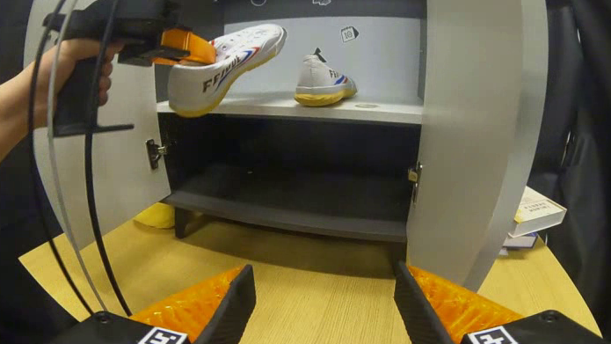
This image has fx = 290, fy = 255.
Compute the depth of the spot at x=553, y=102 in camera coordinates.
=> Approximately 65.2 centimeters.
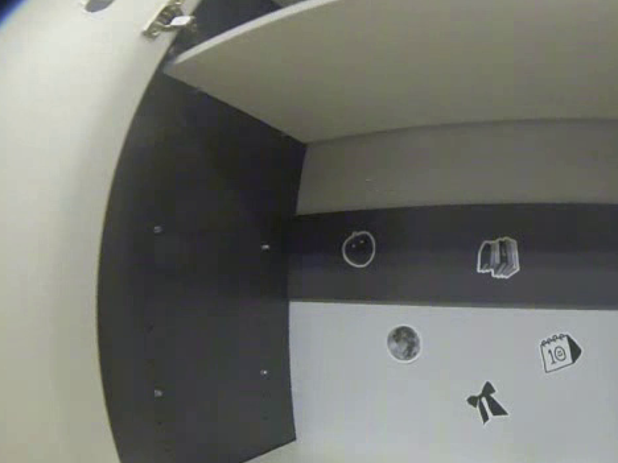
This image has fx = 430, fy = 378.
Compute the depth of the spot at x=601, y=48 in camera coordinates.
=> Approximately 25.6 centimeters.
